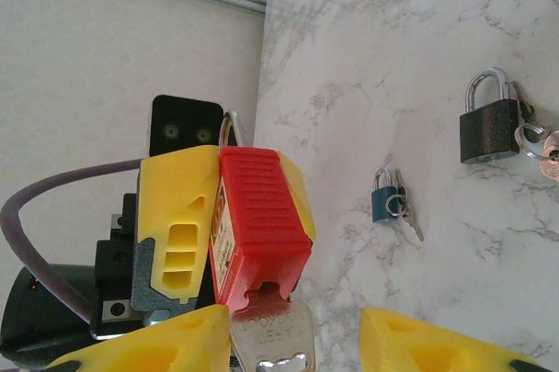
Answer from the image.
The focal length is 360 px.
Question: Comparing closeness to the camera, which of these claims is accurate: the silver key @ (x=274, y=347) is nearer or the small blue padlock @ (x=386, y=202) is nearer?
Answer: the silver key is nearer

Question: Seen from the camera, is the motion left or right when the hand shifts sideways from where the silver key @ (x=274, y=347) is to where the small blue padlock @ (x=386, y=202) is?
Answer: right

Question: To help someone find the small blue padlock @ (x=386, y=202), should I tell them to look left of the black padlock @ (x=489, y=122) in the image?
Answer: yes

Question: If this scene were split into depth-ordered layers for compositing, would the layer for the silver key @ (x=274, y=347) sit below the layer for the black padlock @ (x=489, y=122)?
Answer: no

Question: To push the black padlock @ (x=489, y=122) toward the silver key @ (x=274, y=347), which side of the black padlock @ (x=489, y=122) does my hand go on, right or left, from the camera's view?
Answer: right

